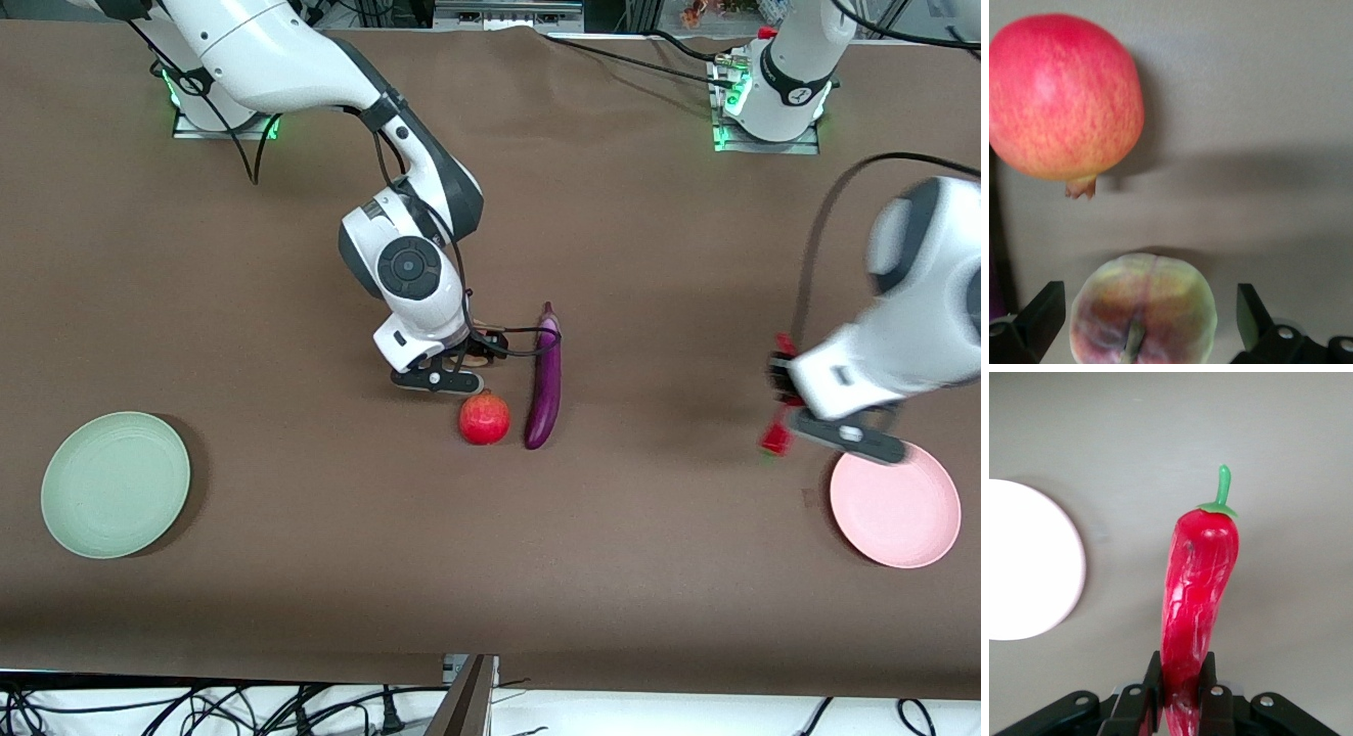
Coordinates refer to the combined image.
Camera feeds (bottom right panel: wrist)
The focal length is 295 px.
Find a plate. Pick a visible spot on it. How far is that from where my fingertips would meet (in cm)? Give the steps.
Where the fingertips would meet: at (1183, 668), depth ≈ 16.4 cm
Plate: at (1010, 561), depth ≈ 37.3 cm
Ahead = object depth − fingertip depth = 37.3 − 16.4 = 20.9 cm
Right of the fingertips ≈ -23.4 cm
Down from the fingertips ≈ -5.6 cm
Total distance = √(ahead² + right² + down²) = √(20.9² + (-23.4)² + (-5.6)²) = 31.9 cm
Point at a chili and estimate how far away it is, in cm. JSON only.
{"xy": [1197, 599], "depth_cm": 12.5}
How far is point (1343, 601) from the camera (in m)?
0.409
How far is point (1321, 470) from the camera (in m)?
0.379
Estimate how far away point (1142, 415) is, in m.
0.360
